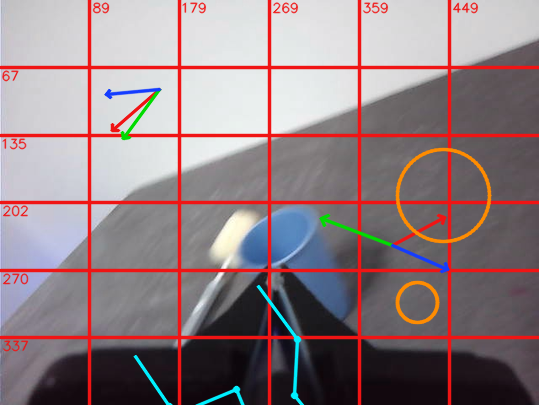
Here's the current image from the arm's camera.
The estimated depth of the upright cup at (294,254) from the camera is 0.308 metres.
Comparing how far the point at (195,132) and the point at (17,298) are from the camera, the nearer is the point at (195,132).
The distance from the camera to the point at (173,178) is 1.024 metres.
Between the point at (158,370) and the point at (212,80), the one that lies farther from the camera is the point at (212,80).
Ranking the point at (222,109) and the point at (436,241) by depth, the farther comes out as the point at (222,109).
